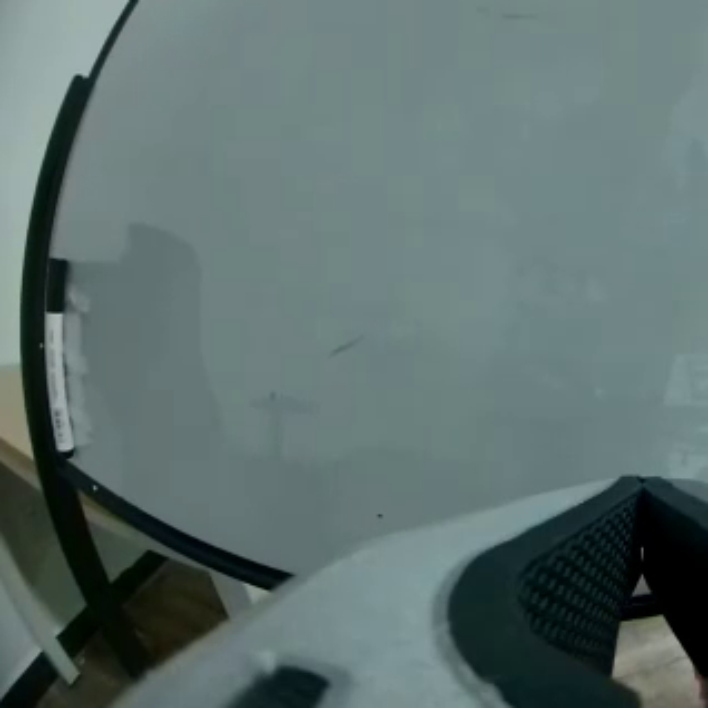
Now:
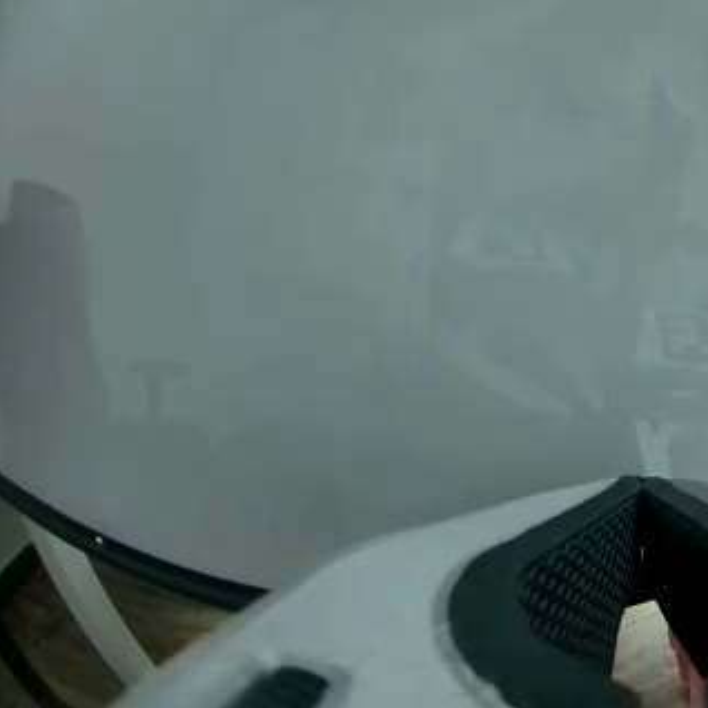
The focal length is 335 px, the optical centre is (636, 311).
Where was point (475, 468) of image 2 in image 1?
out of view
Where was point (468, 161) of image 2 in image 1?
out of view
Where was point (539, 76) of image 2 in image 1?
out of view
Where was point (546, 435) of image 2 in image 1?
out of view
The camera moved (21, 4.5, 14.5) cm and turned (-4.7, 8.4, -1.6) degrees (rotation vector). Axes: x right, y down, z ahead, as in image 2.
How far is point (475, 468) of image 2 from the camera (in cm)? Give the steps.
Same point in image 1: out of view, so can't triangulate
Depth by eye ≈ 12.0 cm
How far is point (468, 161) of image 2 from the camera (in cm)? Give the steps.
Same point in image 1: out of view, so can't triangulate
Depth by eye ≈ 10.2 cm
